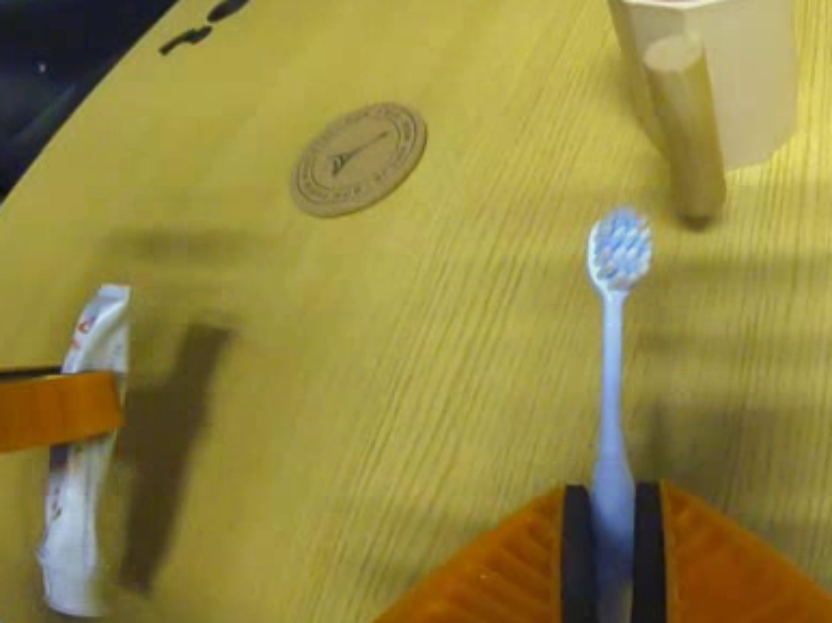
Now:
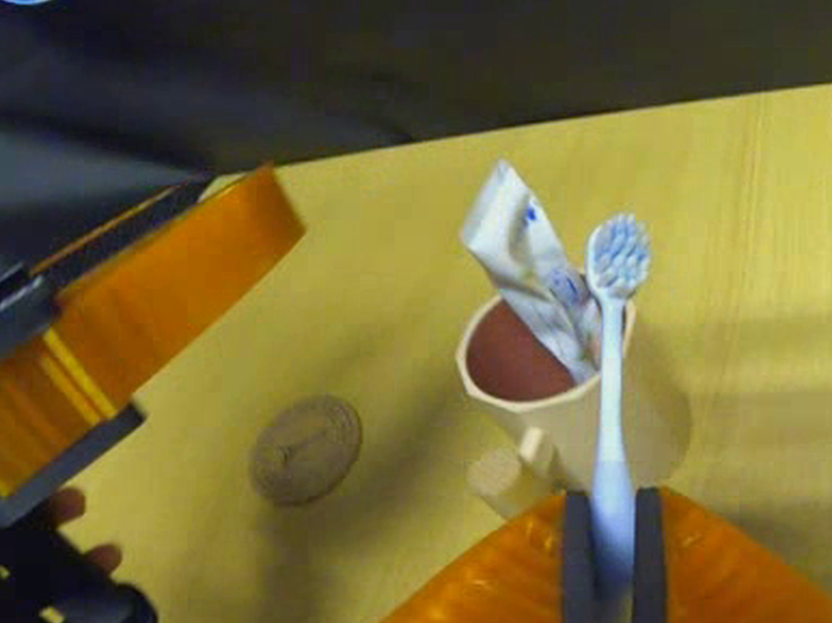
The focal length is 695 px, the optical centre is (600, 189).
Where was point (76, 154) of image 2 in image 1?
out of view
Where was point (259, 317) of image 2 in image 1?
[293, 64]
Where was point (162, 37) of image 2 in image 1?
out of view
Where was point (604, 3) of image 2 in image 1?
out of view
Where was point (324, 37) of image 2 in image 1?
out of view
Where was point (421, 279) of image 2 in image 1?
[482, 11]
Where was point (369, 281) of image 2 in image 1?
[422, 19]
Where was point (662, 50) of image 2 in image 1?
out of view
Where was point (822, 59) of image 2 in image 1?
out of view
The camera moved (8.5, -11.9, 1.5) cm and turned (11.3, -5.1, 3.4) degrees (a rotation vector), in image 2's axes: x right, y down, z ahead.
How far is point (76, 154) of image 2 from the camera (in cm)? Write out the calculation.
Same point in image 1: out of view, so can't triangulate
Depth by eye ≈ 71.1 cm
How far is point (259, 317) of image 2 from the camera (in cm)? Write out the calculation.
Same point in image 1: (293, 64)
Lens distortion: too large to triangulate
Depth by eye ≈ 52.7 cm
